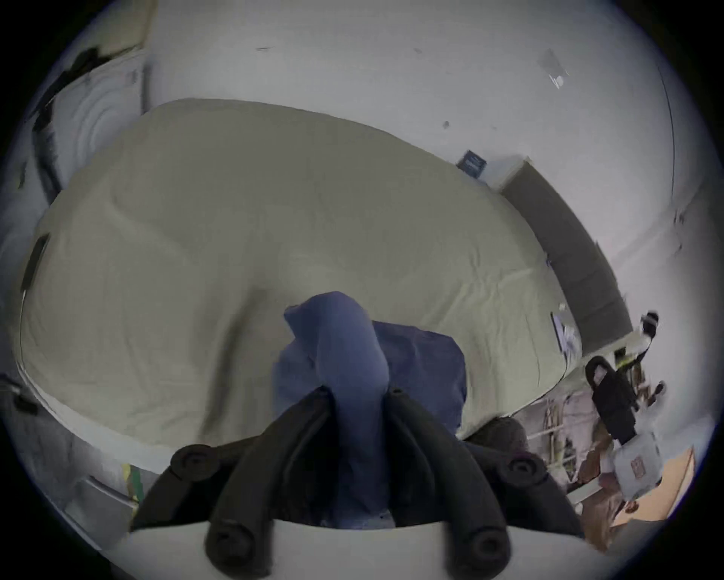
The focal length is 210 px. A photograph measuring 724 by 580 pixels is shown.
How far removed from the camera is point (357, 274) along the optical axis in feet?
1.12

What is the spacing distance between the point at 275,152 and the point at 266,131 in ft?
0.51

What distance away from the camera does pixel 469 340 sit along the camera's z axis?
0.38 meters

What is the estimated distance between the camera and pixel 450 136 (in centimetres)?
92.1

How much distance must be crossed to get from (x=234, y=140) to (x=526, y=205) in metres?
1.42

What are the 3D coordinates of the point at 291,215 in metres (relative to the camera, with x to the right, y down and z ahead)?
(-0.124, -0.131, 0.346)

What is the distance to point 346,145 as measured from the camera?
59.4 centimetres

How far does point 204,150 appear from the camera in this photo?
1.154ft

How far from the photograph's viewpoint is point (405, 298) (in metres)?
0.36

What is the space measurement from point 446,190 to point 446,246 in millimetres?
353

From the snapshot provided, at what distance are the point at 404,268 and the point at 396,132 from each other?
3.109ft

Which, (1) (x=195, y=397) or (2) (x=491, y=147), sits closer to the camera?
(1) (x=195, y=397)

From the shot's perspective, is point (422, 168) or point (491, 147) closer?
point (422, 168)

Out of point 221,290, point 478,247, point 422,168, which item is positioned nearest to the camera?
point 221,290

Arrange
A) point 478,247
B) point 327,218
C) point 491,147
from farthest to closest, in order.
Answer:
point 491,147
point 478,247
point 327,218

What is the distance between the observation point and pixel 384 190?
0.51 meters

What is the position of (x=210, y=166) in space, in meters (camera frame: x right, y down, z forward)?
(-0.327, -0.267, 0.333)

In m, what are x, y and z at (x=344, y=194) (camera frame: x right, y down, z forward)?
(-0.039, -0.210, 0.435)

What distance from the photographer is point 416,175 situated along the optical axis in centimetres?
66.7

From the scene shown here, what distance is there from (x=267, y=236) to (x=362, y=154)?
471 mm

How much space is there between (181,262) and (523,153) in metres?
1.73

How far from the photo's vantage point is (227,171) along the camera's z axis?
1.124ft
